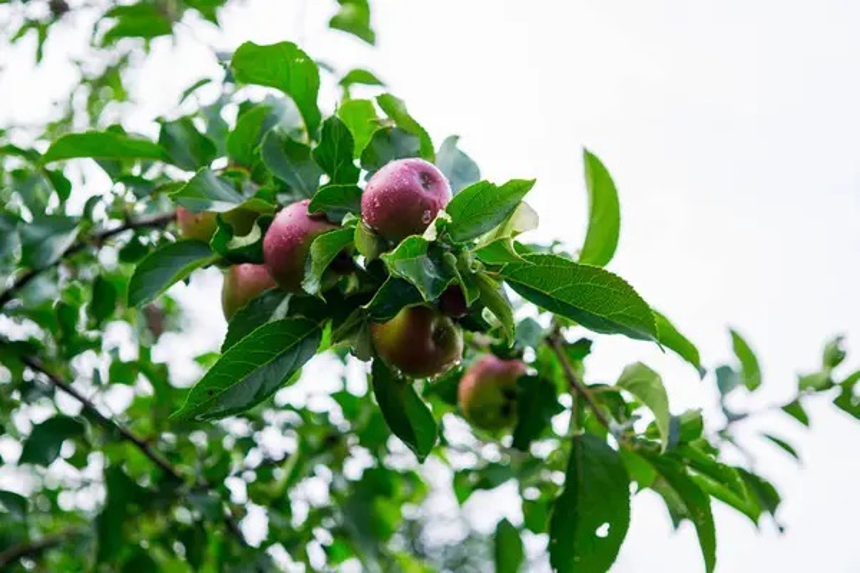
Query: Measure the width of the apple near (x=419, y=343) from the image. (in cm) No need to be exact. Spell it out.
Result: Six centimetres.
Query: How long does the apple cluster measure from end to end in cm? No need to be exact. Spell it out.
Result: Twenty-five centimetres.
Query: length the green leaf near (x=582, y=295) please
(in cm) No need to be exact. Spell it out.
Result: Ten centimetres.
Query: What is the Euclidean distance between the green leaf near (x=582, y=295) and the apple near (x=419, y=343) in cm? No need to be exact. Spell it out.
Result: Twelve centimetres.
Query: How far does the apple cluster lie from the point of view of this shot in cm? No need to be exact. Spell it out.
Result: Eighty-eight centimetres.
